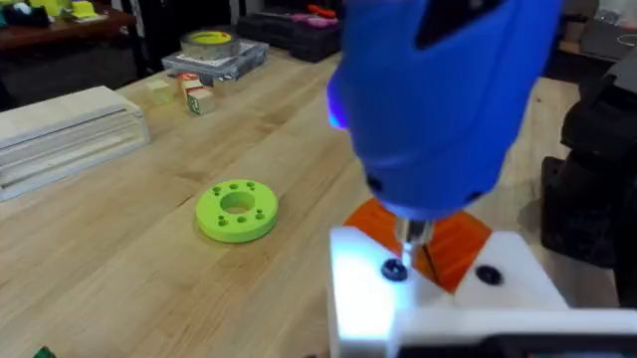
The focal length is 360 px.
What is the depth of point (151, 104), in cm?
60.7
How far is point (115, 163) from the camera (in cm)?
47.3
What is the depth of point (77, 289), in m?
0.322
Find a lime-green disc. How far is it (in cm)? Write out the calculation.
Location: (237, 205)
Edge pixels: (196, 211), (277, 211)
Span in the image = 277 - 196 = 81 px
Real span ≈ 8.5 cm
Depth = focal length * real span / span in the image = 360 * 8.5 / 81 = 37.8 cm
